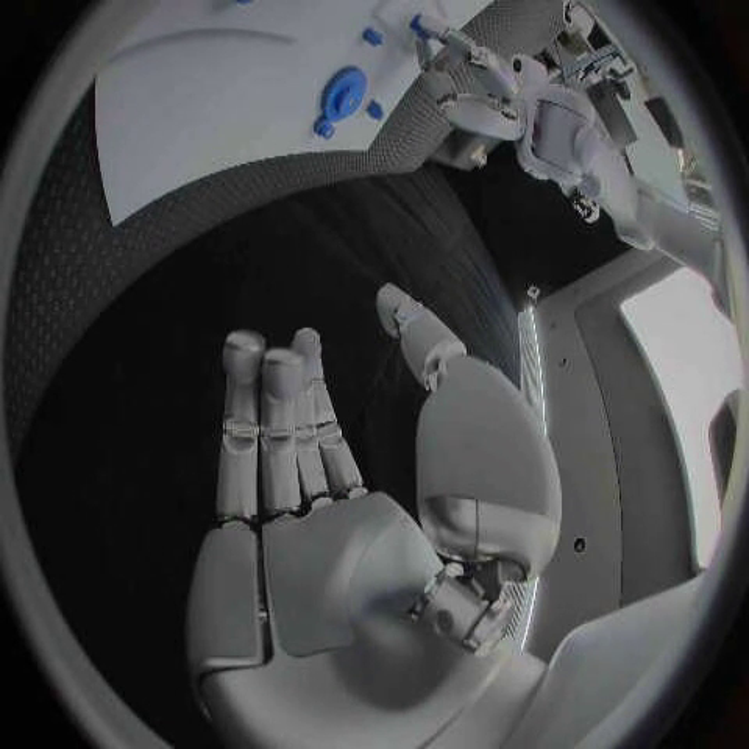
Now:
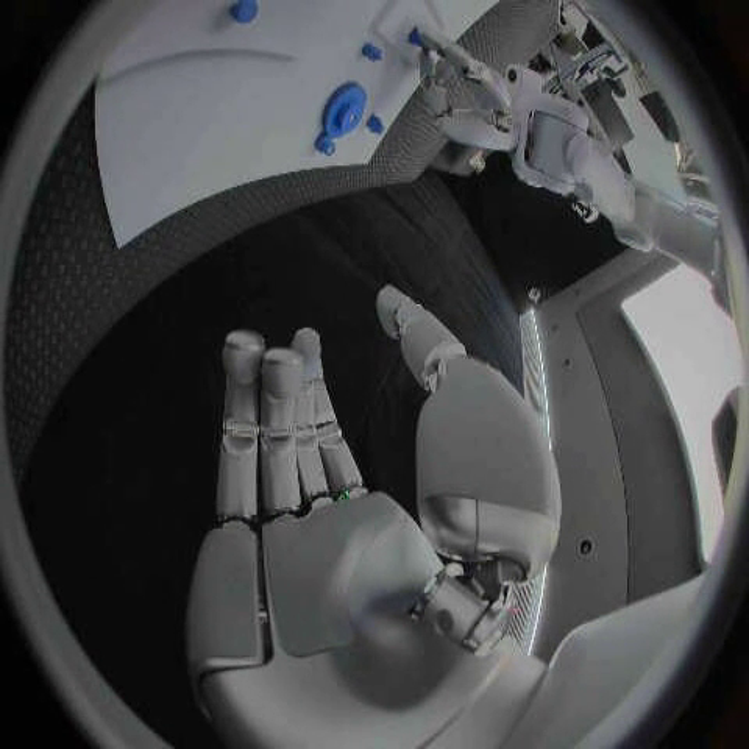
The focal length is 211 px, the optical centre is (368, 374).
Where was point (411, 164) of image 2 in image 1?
[411, 153]
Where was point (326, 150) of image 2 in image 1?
[325, 134]
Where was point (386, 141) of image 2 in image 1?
[386, 128]
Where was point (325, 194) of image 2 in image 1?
[324, 180]
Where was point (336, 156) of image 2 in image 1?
[335, 141]
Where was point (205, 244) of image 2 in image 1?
[200, 225]
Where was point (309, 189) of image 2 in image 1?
[308, 174]
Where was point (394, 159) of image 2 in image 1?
[394, 149]
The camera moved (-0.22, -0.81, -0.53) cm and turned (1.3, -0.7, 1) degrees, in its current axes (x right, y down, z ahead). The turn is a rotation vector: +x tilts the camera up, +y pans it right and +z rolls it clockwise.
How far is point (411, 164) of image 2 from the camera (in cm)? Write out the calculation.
Match in image 1: (411, 153)
Lens distortion: too large to triangulate
Depth by eye ≈ 49.2 cm
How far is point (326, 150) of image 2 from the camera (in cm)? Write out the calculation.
Match in image 1: (325, 134)
Lens distortion: too large to triangulate
Depth by eye ≈ 19.3 cm
